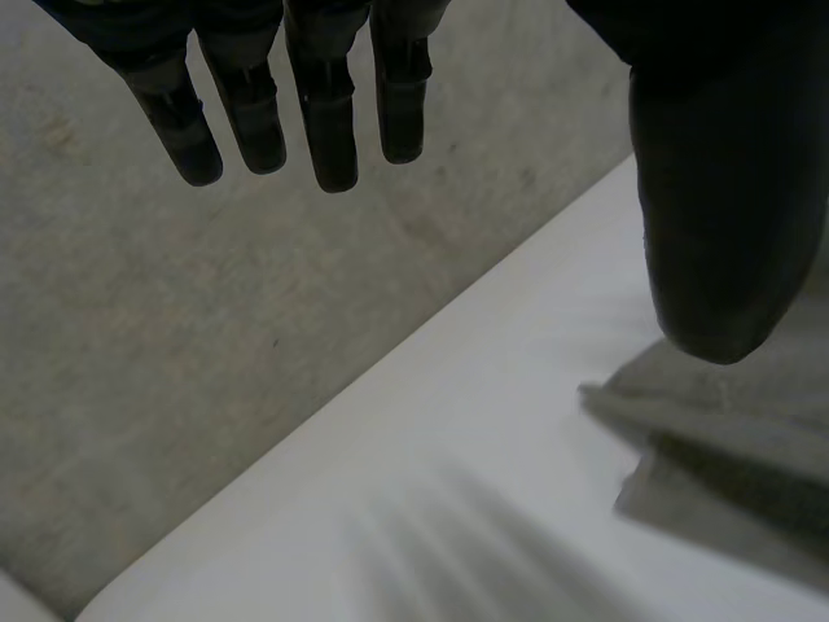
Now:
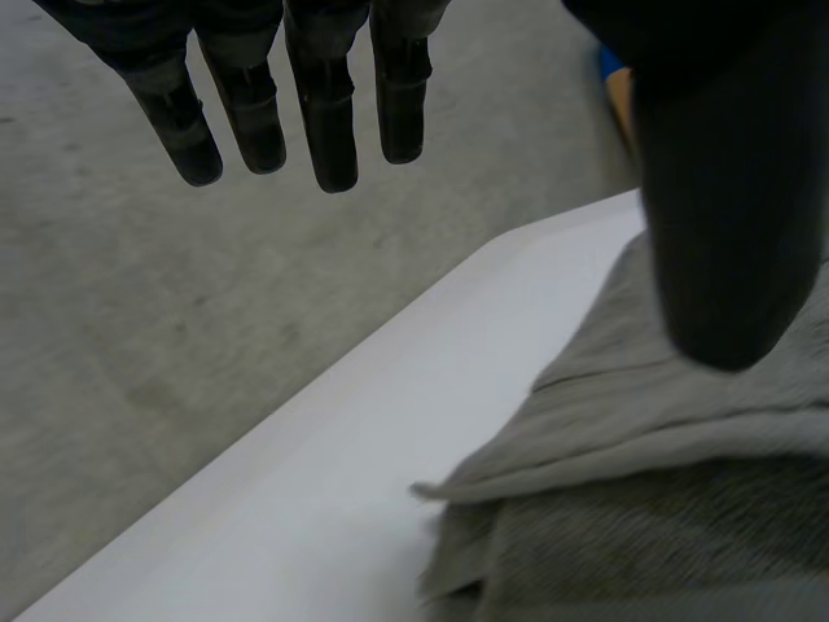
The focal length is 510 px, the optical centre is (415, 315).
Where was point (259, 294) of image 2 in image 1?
[502, 140]
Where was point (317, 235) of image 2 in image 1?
[551, 81]
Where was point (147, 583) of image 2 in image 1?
[463, 357]
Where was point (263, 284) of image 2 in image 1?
[505, 131]
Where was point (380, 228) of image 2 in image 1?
[608, 73]
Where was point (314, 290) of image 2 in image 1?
[547, 137]
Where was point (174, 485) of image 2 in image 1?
[440, 304]
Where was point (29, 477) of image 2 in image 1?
[343, 287]
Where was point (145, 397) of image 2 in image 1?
[417, 229]
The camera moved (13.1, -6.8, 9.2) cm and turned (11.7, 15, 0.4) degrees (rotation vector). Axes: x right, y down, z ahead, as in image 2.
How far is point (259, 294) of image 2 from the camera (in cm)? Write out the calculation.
In image 1: (502, 140)
Lens distortion: small
Corrected for the turn = (502, 140) rotated by (-11.7, -15, -0.4) degrees = (365, 252)
Shift in x = 365 − 259 = 106 px
Pixels from centre = 365 − 415 = -50 px
Depth = (focal length × move right − pixels from centre × move ahead) ÷ shift = (510 × 13.1 − (-50) × 9.2) ÷ 106 = (6681 − (-460)) ÷ 106 = 7141 ÷ 106 = 67.4 cm
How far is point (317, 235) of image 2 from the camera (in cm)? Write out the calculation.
In image 1: (551, 81)
Lens distortion: small
Corrected for the turn = (551, 81) rotated by (-11.7, -15, -0.4) degrees = (409, 203)
Shift in x = 409 − 317 = 92 px
Pixels from centre = 409 − 415 = -6 px
Depth = (focal length × move right − pixels from centre × move ahead) ÷ shift = (510 × 13.1 − (-6) × 9.2) ÷ 92 = (6681 − (-55.2)) ÷ 92 = 6736.2 ÷ 92 = 73.2 cm
